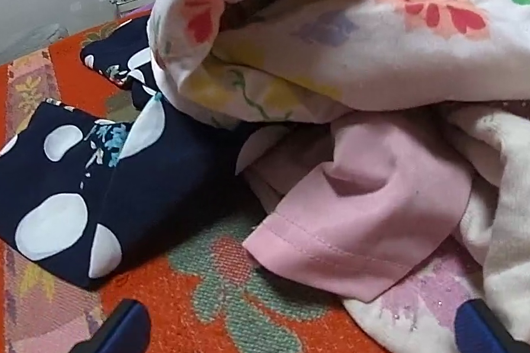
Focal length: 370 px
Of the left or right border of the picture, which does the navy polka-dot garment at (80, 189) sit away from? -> right
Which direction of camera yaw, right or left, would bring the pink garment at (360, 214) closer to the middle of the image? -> right
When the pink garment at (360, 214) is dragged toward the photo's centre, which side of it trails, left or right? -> right
